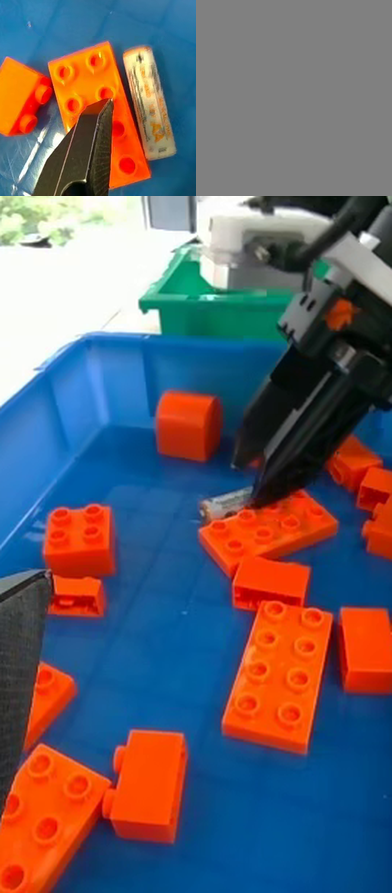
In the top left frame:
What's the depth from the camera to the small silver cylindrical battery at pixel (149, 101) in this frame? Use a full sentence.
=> By my estimate, the small silver cylindrical battery at pixel (149, 101) is 11.0 centimeters from the camera.
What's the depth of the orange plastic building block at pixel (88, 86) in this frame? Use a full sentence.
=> By my estimate, the orange plastic building block at pixel (88, 86) is 11.7 centimeters from the camera.
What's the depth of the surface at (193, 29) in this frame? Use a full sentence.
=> By my estimate, the surface at (193, 29) is 12.1 centimeters from the camera.
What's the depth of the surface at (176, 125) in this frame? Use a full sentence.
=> By my estimate, the surface at (176, 125) is 11.6 centimeters from the camera.
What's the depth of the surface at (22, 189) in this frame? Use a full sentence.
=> By my estimate, the surface at (22, 189) is 13.2 centimeters from the camera.
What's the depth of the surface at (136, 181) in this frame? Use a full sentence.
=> By my estimate, the surface at (136, 181) is 10.8 centimeters from the camera.
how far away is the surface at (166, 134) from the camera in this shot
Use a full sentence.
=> The surface at (166, 134) lies at roughly 10.8 centimeters from the camera.
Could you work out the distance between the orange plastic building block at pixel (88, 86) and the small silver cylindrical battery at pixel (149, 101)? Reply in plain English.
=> Straight-line distance, the orange plastic building block at pixel (88, 86) to the small silver cylindrical battery at pixel (149, 101): 2.9 centimeters.
